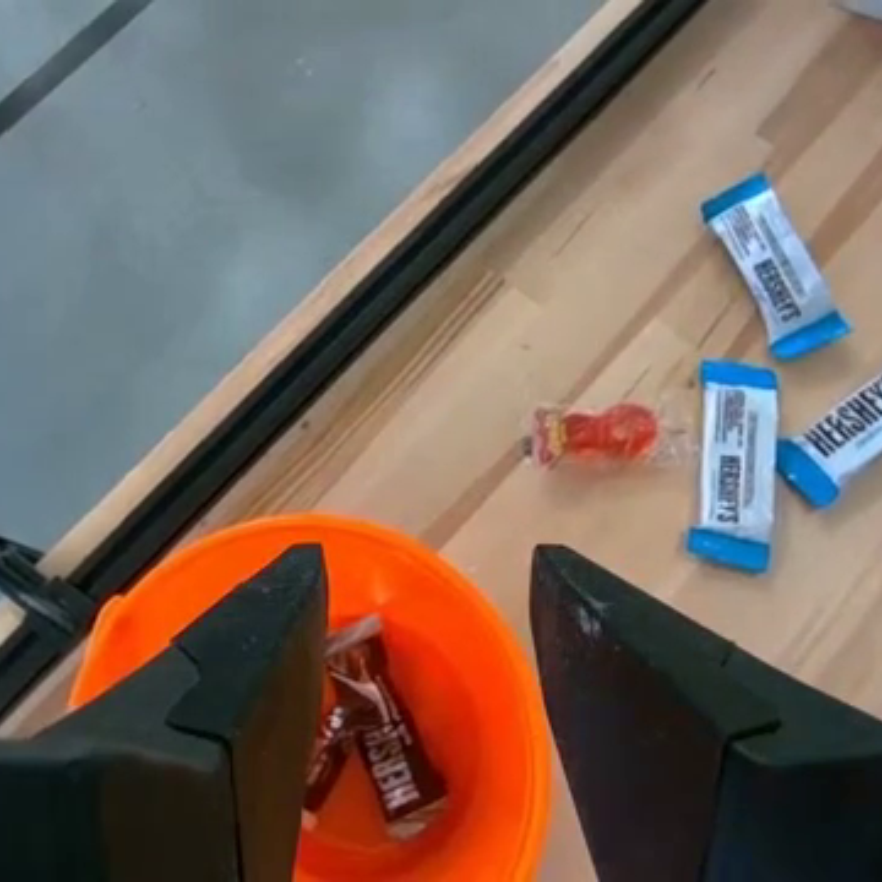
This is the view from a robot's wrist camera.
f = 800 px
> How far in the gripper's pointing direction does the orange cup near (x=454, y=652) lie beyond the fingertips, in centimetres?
Counting only the direction the gripper points, the orange cup near (x=454, y=652) is ahead of the jaw tips by 11.7 cm.
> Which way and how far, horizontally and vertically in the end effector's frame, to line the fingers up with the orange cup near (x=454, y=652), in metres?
The sideways and vertical offset from the gripper's axis to the orange cup near (x=454, y=652) is 0.018 m to the right and 0.091 m down.
